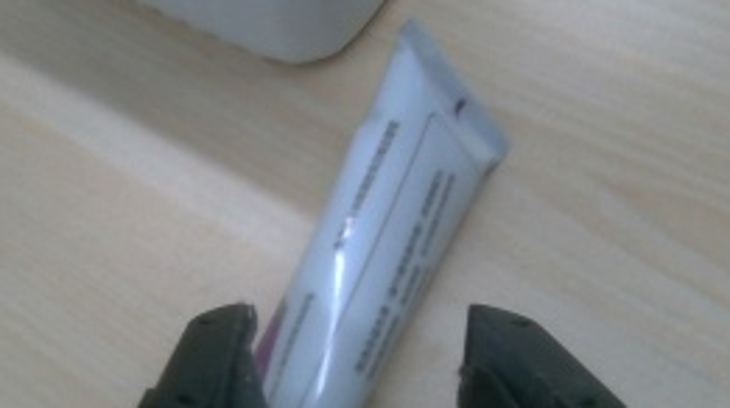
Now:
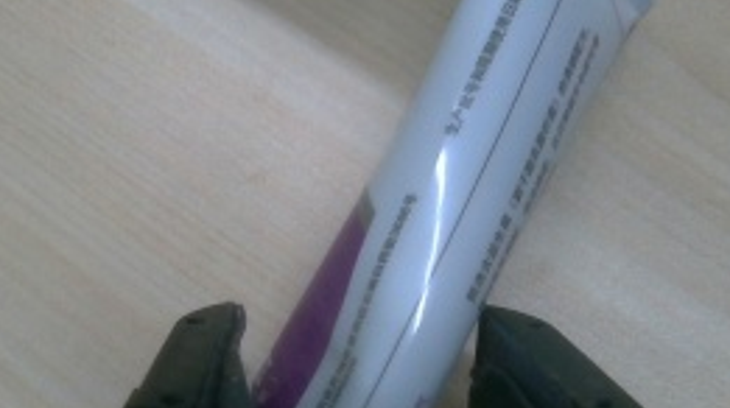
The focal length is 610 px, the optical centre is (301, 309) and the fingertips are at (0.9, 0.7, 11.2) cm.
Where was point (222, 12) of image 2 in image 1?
[180, 165]
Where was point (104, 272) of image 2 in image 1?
[83, 370]
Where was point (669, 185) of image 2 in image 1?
[532, 279]
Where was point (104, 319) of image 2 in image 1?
out of view
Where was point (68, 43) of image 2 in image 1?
[60, 193]
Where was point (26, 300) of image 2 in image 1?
[18, 396]
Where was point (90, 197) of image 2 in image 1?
[74, 310]
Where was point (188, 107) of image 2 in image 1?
[153, 237]
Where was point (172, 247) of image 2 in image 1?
[138, 347]
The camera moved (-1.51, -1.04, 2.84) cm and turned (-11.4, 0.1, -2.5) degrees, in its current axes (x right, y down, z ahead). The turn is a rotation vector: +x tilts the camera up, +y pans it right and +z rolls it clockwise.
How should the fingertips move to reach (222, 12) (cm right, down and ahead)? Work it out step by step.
Match in image 1: (180, 165)
Lens distortion: small
Corrected for the turn = (180, 165) rotated by (11.4, -0.1, 2.5) degrees = (180, 23)
Parallax in x = 180 - 222 = -42 px
Pixels from centre = 180 - 301 = -121 px
Depth = (focal length · move right - pixels from centre · move ahead) / parallax = (610 · (-1.51) - (-121) · 2.84) / (-42) = (-921.1 - (-343.64)) / (-42) = -577.46 / (-42) = 13.7 cm
Right of the camera = (x - centre x) · depth / focal length = (222 - 301) · 13.7 / 610 = -1.8 cm
Down from the camera = (y - centre y) · depth / focal length = (12 - 309) · 13.7 / 610 = -6.7 cm
Offset = (right, down, depth) - fingertips = (-1.8, -6.7, 13.7) - (0.9, 0.7, 11.2) = (-2.7, -7.4, 2.5) cm
Between the fingers? no
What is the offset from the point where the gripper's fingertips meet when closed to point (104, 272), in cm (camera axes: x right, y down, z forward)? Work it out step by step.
Match in image 1: (83, 370)
Lens distortion: small
Corrected for the turn = (83, 370) rotated by (11.4, -0.1, 2.5) degrees = (82, 239)
Parallax in y = 239 - 272 = -33 px
Pixels from centre = 239 - 309 = -70 px
Depth = (focal length · move down - pixels from centre · move ahead) / parallax = (610 · (-1.04) - (-70) · 2.84) / (-33) = (-634.4 - (-198.8)) / (-33) = -435.6 / (-33) = 13.2 cm
Right of the camera = (x - centre x) · depth / focal length = (104 - 301) · 13.2 / 610 = -4.3 cm
Down from the camera = (y - centre y) · depth / focal length = (272 - 309) · 13.2 / 610 = -0.8 cm
Offset = (right, down, depth) - fingertips = (-4.3, -0.8, 13.2) - (0.9, 0.7, 11.2) = (-5.2, -1.5, 2.0) cm
Between the fingers? no
